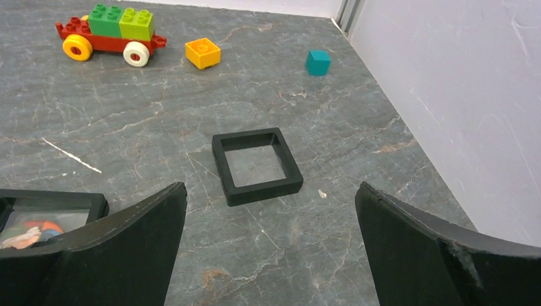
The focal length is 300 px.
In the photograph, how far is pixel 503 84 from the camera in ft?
0.97

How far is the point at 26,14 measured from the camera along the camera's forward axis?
38.7 cm

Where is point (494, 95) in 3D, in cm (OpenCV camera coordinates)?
(23.6, -6.1, 30.6)

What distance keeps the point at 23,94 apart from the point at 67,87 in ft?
0.12

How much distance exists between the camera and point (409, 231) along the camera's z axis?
9.0cm

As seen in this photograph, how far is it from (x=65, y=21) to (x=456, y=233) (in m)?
0.49

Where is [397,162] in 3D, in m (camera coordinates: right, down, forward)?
(0.143, 0.011, 0.329)

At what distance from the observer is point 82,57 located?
13.43 inches

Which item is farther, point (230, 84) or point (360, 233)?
point (230, 84)

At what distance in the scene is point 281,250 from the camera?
0.24m

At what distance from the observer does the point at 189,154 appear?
0.936 feet

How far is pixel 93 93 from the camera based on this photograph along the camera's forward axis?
1.037 feet

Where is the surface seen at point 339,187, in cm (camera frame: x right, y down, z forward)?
(6.8, 3.4, 29.0)

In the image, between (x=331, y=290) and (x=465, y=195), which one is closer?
(x=331, y=290)

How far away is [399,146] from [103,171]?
1.023ft

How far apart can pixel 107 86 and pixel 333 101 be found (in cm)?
26.8

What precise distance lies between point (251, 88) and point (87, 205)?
221mm

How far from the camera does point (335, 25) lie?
1.732 feet

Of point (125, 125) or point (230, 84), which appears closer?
point (125, 125)

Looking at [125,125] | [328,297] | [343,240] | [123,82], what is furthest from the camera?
[123,82]

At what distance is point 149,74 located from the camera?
0.35m

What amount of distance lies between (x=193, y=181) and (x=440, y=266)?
8.80 inches

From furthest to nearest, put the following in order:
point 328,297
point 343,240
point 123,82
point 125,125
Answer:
point 123,82, point 125,125, point 343,240, point 328,297
